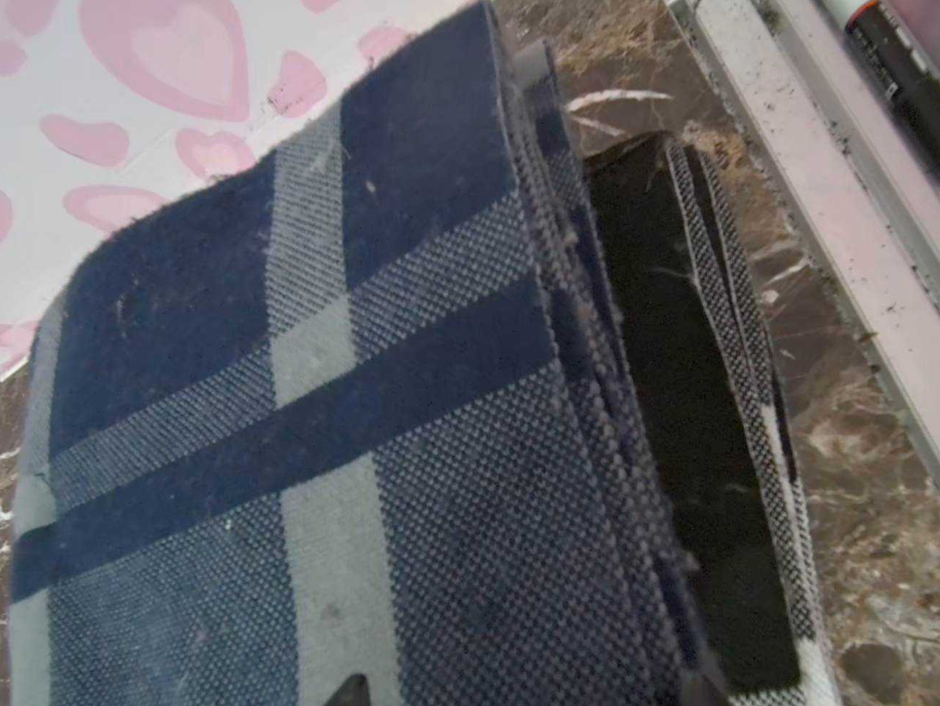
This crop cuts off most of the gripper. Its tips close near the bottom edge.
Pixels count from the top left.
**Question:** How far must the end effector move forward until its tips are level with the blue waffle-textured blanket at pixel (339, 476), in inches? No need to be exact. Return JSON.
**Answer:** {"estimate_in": 2}

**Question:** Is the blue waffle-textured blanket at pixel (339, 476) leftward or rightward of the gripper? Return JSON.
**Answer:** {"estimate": "left"}

